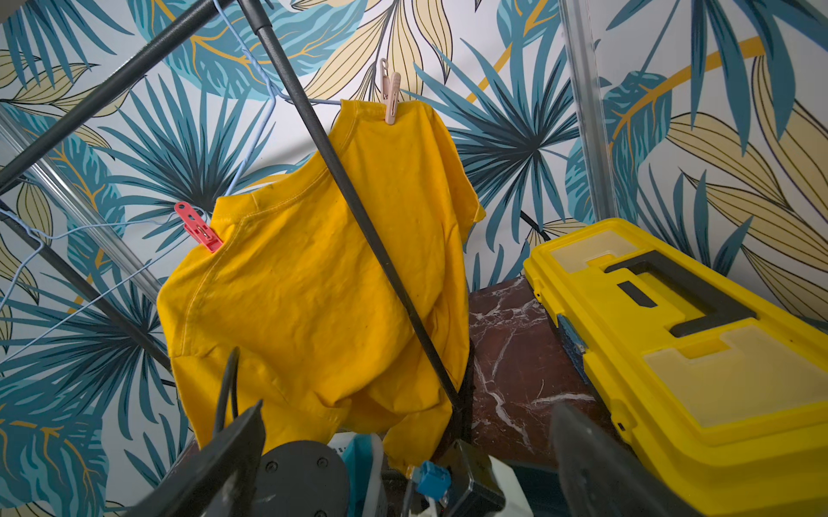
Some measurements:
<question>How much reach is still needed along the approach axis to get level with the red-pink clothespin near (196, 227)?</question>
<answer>~18.3 cm</answer>
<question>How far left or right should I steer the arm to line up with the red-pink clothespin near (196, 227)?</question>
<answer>left: 19.3 cm</answer>
